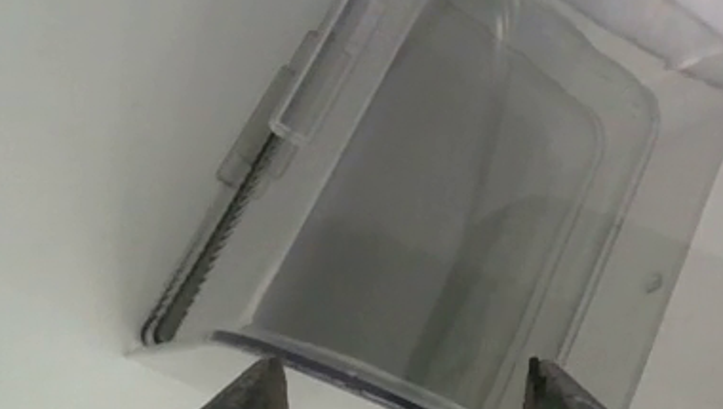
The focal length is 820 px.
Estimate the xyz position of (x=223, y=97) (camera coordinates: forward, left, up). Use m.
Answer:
(0.471, 0.076, 0.059)

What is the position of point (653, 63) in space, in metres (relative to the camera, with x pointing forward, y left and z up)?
(0.568, -0.204, 0.098)

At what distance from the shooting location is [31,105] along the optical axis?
438 millimetres

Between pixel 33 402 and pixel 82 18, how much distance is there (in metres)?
0.203

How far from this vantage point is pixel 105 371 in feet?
1.389

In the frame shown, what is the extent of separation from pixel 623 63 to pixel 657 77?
0.030 m

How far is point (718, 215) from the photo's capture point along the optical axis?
1.883ft

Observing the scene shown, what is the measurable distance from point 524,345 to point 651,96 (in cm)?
20.5

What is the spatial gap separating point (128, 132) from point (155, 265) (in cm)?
7.3

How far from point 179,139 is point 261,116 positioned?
4.8cm

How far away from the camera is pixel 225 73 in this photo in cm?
47.5

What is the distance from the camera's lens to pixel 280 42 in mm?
489

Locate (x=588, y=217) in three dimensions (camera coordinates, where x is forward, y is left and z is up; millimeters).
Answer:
(531, -150, -9)

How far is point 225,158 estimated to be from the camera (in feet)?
1.525

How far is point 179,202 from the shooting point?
452 millimetres

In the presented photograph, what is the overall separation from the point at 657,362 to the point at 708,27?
22.6cm

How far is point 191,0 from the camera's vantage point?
476 millimetres

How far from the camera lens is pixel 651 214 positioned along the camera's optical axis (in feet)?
1.809
